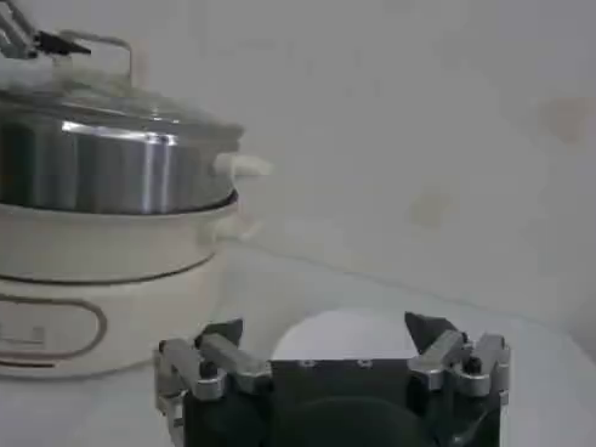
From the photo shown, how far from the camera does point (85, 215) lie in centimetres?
28.5

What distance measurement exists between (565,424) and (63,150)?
51.0 centimetres

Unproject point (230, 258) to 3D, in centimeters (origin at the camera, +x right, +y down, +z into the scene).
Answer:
(-11.2, 5.7, 66.0)

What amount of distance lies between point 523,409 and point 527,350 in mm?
150

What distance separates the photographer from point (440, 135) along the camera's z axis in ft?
1.98

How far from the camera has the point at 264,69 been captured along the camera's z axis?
0.66 m

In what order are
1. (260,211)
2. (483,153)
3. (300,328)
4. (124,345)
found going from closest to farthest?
(124,345), (300,328), (483,153), (260,211)

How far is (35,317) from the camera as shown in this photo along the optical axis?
0.988 ft

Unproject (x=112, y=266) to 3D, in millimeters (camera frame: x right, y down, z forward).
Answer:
(-145, 34, 312)

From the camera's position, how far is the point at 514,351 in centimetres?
51.1

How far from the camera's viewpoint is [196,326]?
15.70 inches

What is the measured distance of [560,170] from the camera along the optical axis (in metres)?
0.57

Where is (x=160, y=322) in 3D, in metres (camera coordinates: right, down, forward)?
(-0.122, 0.088, 0.354)

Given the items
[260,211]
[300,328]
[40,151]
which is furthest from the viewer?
[260,211]

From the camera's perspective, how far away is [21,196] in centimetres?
27.4

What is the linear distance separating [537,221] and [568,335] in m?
0.18

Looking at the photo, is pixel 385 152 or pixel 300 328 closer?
pixel 300 328

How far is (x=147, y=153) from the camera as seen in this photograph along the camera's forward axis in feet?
0.97

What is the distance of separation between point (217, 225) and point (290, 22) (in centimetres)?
42.0

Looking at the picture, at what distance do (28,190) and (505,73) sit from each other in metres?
0.59

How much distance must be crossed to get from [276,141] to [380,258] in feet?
0.87

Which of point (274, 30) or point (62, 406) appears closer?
point (62, 406)

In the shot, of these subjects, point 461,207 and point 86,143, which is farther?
point 461,207
